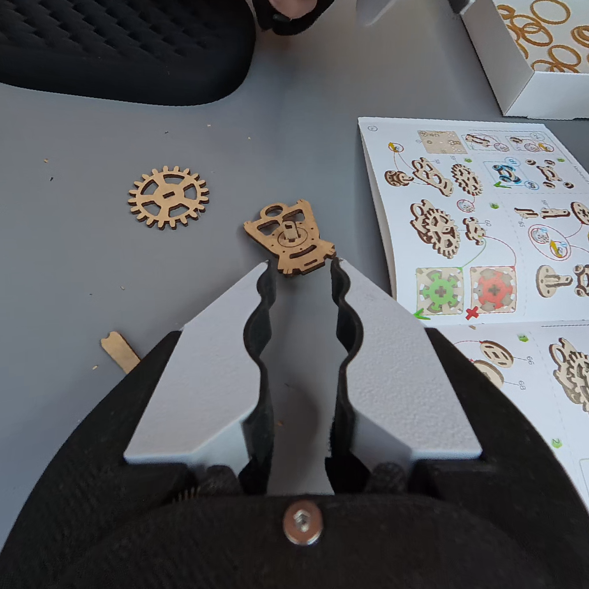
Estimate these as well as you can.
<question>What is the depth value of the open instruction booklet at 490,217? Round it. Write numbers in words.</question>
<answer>Eighteen centimetres</answer>
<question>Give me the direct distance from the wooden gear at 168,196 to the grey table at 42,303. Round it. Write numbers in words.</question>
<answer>Eight centimetres</answer>
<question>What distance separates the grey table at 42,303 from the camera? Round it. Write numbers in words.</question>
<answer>Sixteen centimetres</answer>
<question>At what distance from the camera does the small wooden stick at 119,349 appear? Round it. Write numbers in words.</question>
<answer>Fifteen centimetres</answer>
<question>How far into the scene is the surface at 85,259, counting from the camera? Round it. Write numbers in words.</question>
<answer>Eighteen centimetres</answer>
